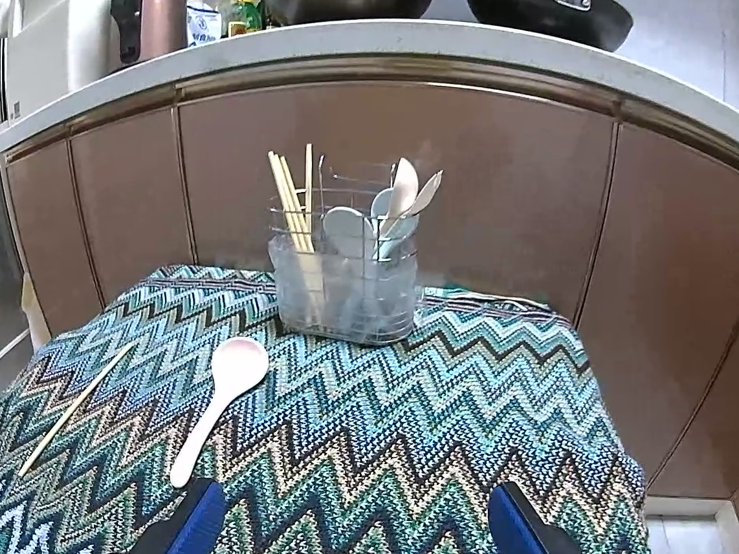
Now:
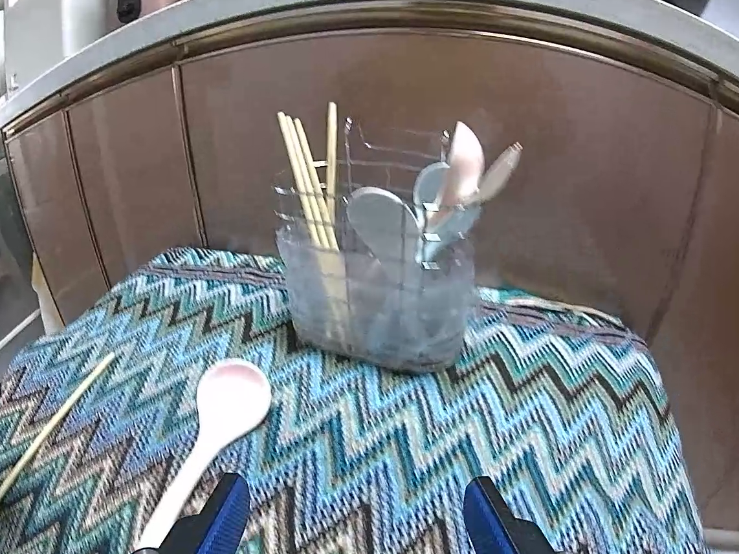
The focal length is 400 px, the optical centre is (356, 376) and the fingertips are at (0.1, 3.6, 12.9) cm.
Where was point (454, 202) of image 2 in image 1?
[398, 214]
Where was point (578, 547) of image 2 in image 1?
[513, 450]
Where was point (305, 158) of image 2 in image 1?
[289, 186]
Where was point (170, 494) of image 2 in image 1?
[194, 434]
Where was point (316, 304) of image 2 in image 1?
[298, 296]
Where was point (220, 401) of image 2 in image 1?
[231, 366]
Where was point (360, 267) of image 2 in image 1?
[333, 265]
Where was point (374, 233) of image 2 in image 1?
[342, 238]
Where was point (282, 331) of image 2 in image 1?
[271, 322]
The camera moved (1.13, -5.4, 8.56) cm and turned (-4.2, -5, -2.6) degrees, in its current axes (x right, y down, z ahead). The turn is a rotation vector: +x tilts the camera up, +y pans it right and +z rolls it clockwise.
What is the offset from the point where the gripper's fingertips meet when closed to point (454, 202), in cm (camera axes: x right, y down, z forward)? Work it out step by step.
In image 1: (398, 214)
Lens distortion: large, but it has little effect on this depth
Corrected for the turn = (398, 214) rotated by (4.2, 5, 2.6) degrees = (444, 179)
Parallax in y = 179 - 202 = -23 px
Pixels from centre = 179 - 376 = -197 px
Depth = (focal length * move down - pixels from centre * move ahead) / parallax = (400 * (-5.4) - (-197) * 8.56) / (-23) = (-2160 - (-1686.32)) / (-23) = -473.68 / (-23) = 20.6 cm
Right of the camera: about 5.6 cm
Down from the camera: about -9.9 cm
Offset = (right, down, depth) - fingertips = (5.6, -9.9, 20.6) - (0.1, 3.6, 12.9) = (5.5, -13.5, 7.7) cm
Would the fingertips close on that exact spot? no
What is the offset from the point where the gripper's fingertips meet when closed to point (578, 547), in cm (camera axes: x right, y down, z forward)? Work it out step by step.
In image 1: (513, 450)
Lens distortion: too large to triangulate
Depth by eye: about 18.1 cm
Right of the camera: about 12.2 cm
Down from the camera: about 9.4 cm
Offset = (right, down, depth) - fingertips = (12.2, 9.4, 18.1) - (0.1, 3.6, 12.9) = (12.1, 5.8, 5.2) cm
Would the fingertips close on that exact spot? no
